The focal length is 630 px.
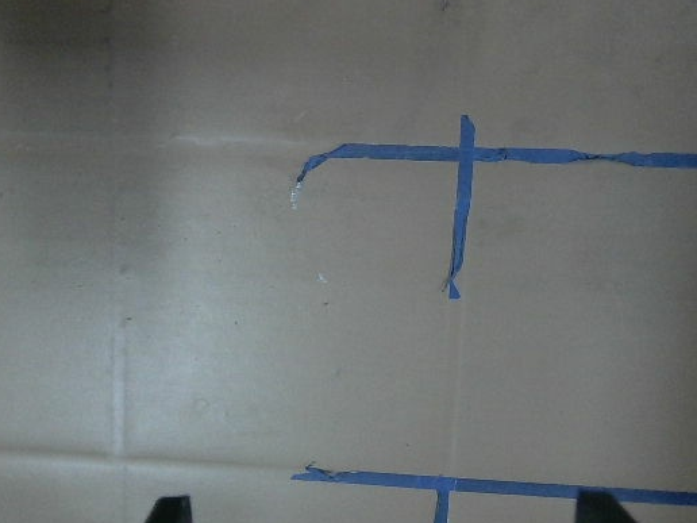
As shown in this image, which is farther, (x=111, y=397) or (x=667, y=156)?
(x=111, y=397)

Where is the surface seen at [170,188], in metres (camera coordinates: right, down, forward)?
(-0.128, -0.053, 0.453)

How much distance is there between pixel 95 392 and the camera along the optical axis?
18.46 inches

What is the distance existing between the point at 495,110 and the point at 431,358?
180mm

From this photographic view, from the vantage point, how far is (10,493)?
48.0 cm

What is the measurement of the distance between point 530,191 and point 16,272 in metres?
0.38

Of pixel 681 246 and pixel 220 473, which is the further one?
pixel 220 473

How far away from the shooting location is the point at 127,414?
46.9cm

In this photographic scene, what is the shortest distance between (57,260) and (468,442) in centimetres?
33.2

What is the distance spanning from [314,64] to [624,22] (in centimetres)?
21.0

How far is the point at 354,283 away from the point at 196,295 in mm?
117

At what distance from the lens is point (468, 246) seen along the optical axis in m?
0.45

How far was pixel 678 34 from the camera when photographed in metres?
0.43

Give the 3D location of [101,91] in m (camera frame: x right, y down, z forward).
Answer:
(-0.176, -0.122, 0.449)

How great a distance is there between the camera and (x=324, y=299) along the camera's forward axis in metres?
0.45

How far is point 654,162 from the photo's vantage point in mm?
436

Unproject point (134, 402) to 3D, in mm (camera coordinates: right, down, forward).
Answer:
(-162, 106, 468)

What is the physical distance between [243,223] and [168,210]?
0.06 meters

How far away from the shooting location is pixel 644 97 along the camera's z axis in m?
0.43

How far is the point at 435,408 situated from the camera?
458 mm

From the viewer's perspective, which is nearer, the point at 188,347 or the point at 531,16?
the point at 531,16
